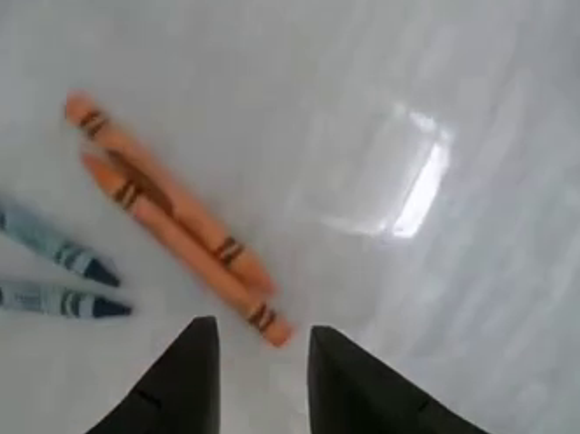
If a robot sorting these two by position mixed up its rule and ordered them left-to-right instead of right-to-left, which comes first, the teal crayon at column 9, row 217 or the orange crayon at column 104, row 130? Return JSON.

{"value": "the teal crayon"}

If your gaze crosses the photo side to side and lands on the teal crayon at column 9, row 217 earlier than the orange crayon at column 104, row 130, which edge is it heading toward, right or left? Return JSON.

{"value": "right"}

